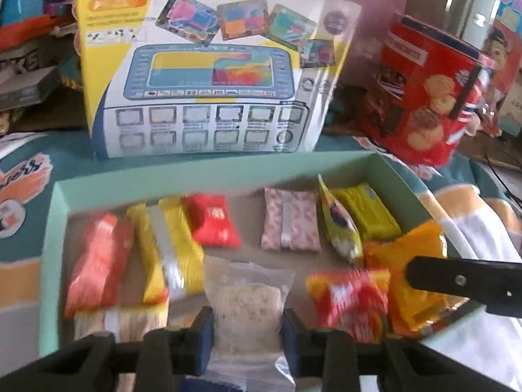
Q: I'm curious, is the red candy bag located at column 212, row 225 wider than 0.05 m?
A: no
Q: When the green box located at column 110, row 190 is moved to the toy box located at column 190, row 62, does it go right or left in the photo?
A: right
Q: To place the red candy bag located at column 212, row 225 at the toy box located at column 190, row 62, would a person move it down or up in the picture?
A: up
